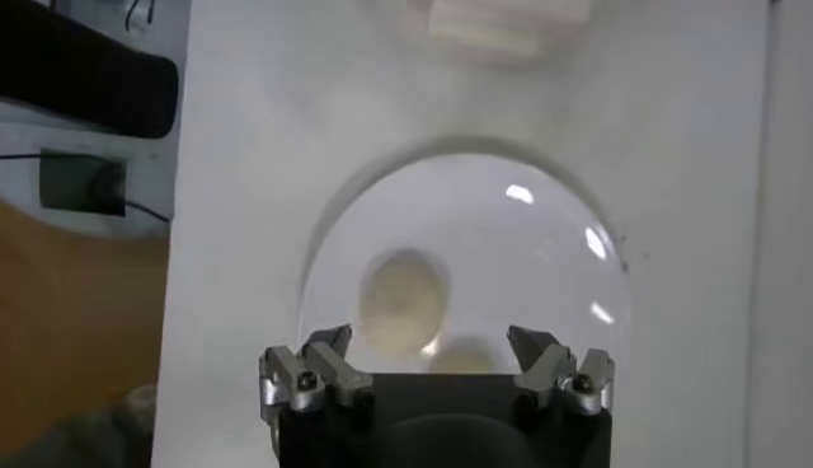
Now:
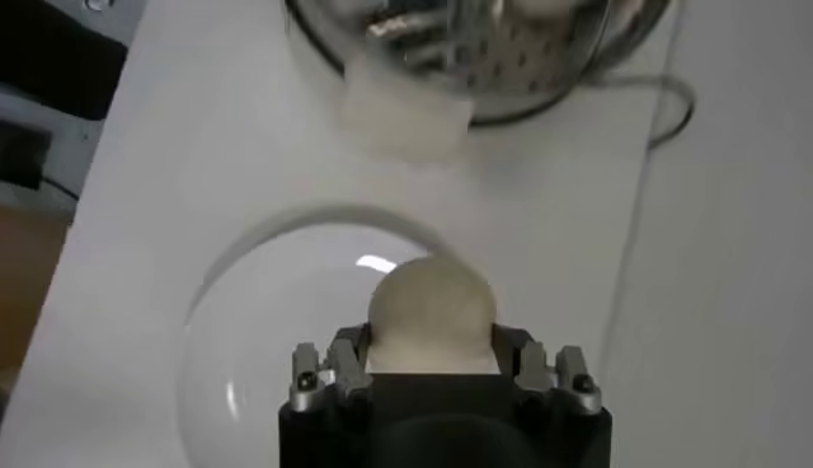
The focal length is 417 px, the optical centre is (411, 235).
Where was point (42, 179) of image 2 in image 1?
[126, 204]
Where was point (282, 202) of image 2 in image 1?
[373, 146]
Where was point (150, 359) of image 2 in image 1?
[275, 335]
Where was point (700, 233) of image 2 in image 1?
out of view
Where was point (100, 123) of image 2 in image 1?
[165, 140]
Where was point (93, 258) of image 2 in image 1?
[199, 242]
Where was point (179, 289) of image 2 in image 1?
[288, 258]
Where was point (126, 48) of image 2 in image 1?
[172, 61]
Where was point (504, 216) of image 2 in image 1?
[620, 113]
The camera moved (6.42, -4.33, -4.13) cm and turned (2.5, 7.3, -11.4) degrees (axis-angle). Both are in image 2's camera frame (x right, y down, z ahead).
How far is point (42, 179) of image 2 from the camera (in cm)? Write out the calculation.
Match in image 1: (126, 204)
Lens distortion: small
Without the rotation = (126, 204) rotated by (-2.5, -7.3, 11.4) degrees = (54, 153)
Parallax in y = 153 - 179 = -26 px
Pixels from centre = 153 - 235 = -82 px
Depth = (focal length × move down - pixels from centre × move ahead) / parallax = (417 × (-4.33) - (-82) × (-4.13)) / (-26) = (-1805.61 - 338.66) / (-26) = -2144.27 / (-26) = 82.5 cm
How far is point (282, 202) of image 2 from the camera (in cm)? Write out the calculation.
Match in image 1: (373, 146)
Lens distortion: small
Without the rotation = (373, 146) rotated by (-2.5, -7.3, 11.4) degrees = (336, 152)
Parallax in x = 336 - 282 = 54 px
Pixels from centre = 336 - 411 = -75 px
Depth = (focal length × move right - pixels from centre × move ahead) / parallax = (417 × 6.42 - (-75) × (-4.13)) / 54 = (2677.14 - 309.75) / 54 = 2367.39 / 54 = 43.8 cm
